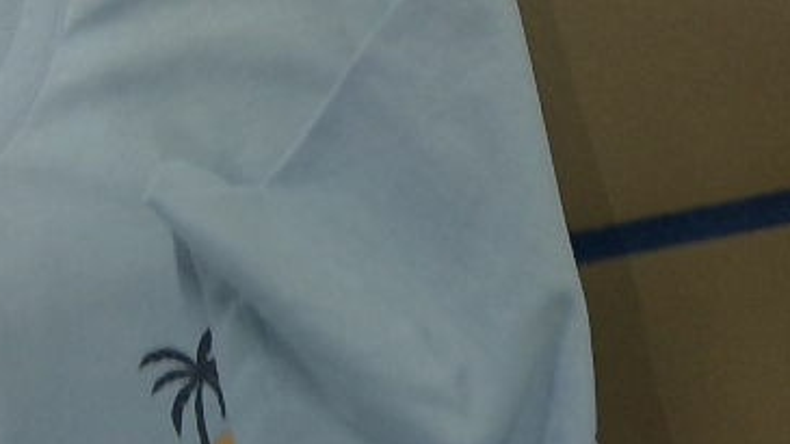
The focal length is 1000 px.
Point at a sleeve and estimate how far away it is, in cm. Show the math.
Location: (392, 295)
Opposite edges: (203, 293), (559, 210)
Size in pixels = sqrt((559 - 203)^2 + (293 - 210)^2) = 366 px
True size ≈ 12.1 cm
Depth = focal length * true size / size in pixels = 1000 * 12.1 / 366 = 33.1 cm
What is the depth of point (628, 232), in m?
0.304
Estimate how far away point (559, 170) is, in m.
0.312
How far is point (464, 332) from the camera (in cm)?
30.5
